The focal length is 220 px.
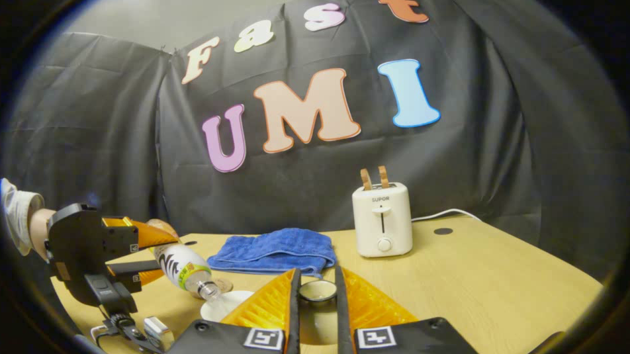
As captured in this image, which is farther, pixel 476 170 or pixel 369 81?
pixel 369 81

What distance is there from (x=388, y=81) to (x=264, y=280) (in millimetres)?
791

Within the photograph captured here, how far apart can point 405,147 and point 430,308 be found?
0.57 m

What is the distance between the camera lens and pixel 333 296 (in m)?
0.10

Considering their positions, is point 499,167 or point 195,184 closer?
point 499,167

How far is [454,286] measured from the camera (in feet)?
0.75

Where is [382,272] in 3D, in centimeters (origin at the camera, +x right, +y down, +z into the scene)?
(12.5, 20.0, 34.6)

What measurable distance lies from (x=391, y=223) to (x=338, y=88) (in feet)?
1.96

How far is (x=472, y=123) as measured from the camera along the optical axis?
1.683ft

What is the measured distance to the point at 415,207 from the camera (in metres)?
0.63

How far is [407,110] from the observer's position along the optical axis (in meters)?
0.64

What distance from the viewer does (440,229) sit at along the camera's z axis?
49.3 centimetres

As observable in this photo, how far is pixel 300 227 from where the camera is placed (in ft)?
2.63

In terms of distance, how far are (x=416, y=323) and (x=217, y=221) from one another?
3.229 ft

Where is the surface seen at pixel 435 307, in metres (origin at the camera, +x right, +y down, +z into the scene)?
(0.158, 0.192, 0.196)

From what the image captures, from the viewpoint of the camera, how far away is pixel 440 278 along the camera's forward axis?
26.6cm

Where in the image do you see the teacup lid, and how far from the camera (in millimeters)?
(318,291), 109 millimeters
